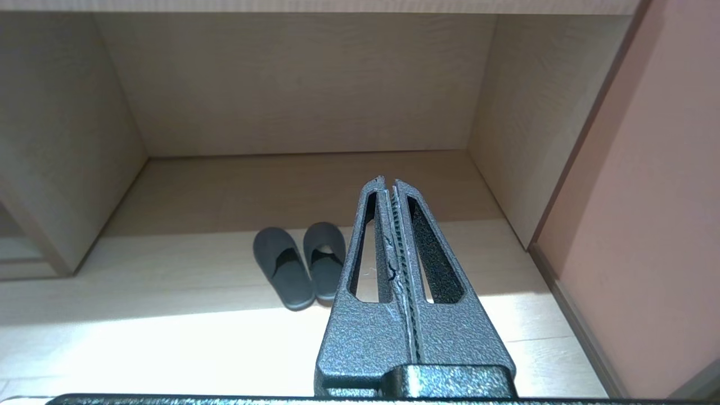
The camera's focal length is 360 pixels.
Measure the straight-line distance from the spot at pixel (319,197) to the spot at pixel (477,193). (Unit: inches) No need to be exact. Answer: 20 inches.
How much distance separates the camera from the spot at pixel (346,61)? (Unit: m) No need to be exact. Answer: 1.13 metres.
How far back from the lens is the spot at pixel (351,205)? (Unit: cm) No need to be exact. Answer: 111 centimetres.
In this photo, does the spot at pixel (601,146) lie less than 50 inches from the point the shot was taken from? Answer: Yes.
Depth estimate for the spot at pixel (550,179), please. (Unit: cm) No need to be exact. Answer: 87 centimetres.
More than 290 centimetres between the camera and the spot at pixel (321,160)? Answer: No.
